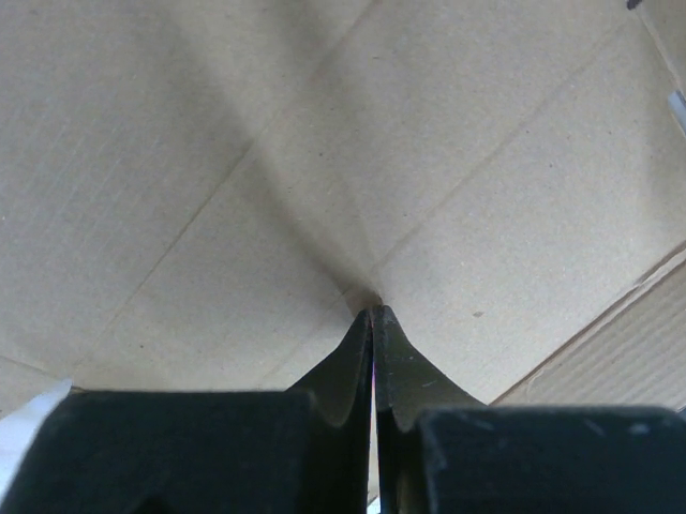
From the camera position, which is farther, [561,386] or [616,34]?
[561,386]

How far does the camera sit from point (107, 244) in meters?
0.12

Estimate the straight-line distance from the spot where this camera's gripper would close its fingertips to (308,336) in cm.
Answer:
2.3

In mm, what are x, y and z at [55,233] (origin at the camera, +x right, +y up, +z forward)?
(-69, 6, 115)

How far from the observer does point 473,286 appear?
0.15 m

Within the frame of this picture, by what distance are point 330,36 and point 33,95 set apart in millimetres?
62

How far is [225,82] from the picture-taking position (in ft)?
0.34

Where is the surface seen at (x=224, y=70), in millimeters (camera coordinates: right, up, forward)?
(-25, 40, 102)

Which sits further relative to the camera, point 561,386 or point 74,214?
point 561,386

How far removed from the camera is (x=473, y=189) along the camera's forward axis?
0.429ft

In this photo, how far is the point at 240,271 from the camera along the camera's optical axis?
5.22 inches

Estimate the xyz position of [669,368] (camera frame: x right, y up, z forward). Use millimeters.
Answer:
(149, -51, 199)

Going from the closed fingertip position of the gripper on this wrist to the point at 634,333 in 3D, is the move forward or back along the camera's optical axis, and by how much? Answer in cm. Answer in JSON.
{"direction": "forward", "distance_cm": 3.2}

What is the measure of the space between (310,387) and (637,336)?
16.1 centimetres

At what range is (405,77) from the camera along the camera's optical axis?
0.11m

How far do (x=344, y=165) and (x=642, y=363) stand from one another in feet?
0.55

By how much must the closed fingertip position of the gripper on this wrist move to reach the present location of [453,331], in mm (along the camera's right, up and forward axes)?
(29, -7, 13)

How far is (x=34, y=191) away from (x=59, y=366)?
0.06 metres

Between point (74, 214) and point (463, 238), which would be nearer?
point (74, 214)

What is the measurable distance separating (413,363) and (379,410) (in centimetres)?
2.8

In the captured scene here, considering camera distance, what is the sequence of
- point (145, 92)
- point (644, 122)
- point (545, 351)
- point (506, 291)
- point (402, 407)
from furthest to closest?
point (545, 351) → point (506, 291) → point (644, 122) → point (145, 92) → point (402, 407)

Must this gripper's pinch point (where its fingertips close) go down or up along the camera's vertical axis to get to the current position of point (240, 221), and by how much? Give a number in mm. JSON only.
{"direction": "up", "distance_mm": 29}

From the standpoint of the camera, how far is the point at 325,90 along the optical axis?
108mm

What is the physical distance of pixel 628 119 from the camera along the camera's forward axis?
126 millimetres

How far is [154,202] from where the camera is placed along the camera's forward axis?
0.12 m

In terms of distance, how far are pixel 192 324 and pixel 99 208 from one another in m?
0.04

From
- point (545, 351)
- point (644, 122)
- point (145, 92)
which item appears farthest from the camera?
point (545, 351)
